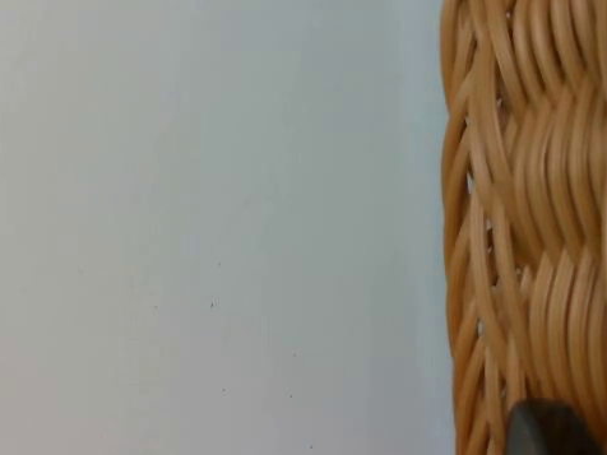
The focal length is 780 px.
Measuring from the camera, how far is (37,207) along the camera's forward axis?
10.58 inches

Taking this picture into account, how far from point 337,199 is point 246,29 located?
0.079 m

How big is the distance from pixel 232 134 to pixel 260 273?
2.21 inches

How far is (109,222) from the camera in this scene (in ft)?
0.917

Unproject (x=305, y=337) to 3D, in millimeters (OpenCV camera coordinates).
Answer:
(1, 44, 311)

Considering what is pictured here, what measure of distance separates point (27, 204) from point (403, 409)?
0.171m

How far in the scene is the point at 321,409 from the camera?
31.1 cm

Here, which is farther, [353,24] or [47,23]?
[353,24]

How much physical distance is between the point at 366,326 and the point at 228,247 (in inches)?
2.73

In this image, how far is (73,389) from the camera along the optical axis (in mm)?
266

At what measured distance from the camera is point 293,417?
11.96 inches

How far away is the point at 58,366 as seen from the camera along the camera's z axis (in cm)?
26.4

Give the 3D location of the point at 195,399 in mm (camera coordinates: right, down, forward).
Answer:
(-39, 63, 285)

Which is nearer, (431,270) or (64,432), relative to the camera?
(64,432)

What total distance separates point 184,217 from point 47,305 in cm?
5.8

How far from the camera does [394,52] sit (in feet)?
1.167

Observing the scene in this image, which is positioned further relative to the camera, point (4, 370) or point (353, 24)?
point (353, 24)

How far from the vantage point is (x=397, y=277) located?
1.105 feet

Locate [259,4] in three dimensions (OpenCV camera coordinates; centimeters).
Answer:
(-1.8, -9.2, 32.4)

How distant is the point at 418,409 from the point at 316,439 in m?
0.051

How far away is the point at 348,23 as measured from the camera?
345 mm
